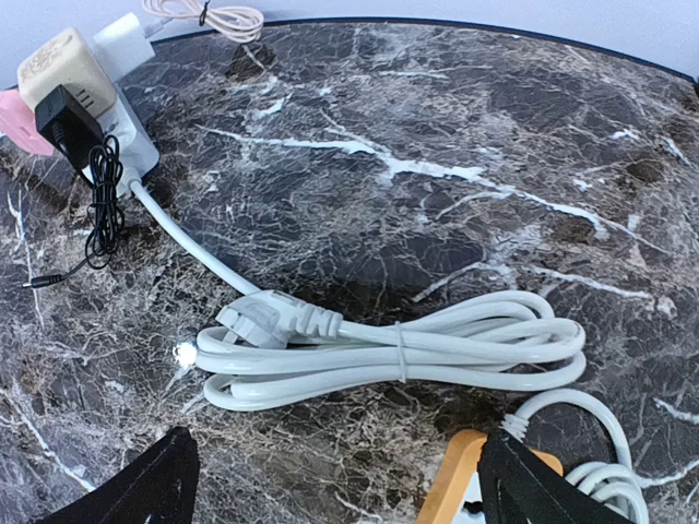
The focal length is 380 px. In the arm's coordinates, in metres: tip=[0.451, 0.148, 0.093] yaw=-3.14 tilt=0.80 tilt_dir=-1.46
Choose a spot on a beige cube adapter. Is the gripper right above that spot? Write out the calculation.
Beige cube adapter: at (63, 60)
Spot straight below the gripper: (360, 427)
Error right in the picture ≈ -0.181 m
Error up in the picture ≈ 0.202 m
Picture right, in the arm's axes = (cos(yaw), sin(yaw)) = (cos(-3.14), sin(-3.14)) = (-1.000, -0.002)
Picture up, in the arm's axes = (-sin(yaw), cos(yaw)) = (0.002, -1.000)
Move = error right × picture right + error up × picture up = -0.181 × (-1.000, -0.002) + 0.202 × (0.002, -1.000) = (0.181, -0.202) m
New position = tip + move = (0.451, 0.148) + (0.181, -0.202) = (0.632, -0.054) m
Distance to move = √(0.181² + (-0.202)²) = 0.271 m
Lined up (within 0.02 m)? 0.271 ≥ 0.02, so no
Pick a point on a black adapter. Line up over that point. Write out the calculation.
Black adapter: at (71, 130)
Spot straight below the gripper: (360, 427)
Error right in the picture ≈ -0.170 m
Error up in the picture ≈ 0.157 m
Picture right, in the arm's axes = (cos(yaw), sin(yaw)) = (cos(-3.14), sin(-3.14)) = (-1.000, -0.002)
Picture up, in the arm's axes = (-sin(yaw), cos(yaw)) = (0.002, -1.000)
Move = error right × picture right + error up × picture up = -0.170 × (-1.000, -0.002) + 0.157 × (0.002, -1.000) = (0.170, -0.157) m
New position = tip + move = (0.451, 0.148) + (0.170, -0.157) = (0.621, -0.009) m
Distance to move = √(0.170² + (-0.157)²) = 0.231 m
Lined up already (within 0.02 m)? 0.231 ≥ 0.02, so no
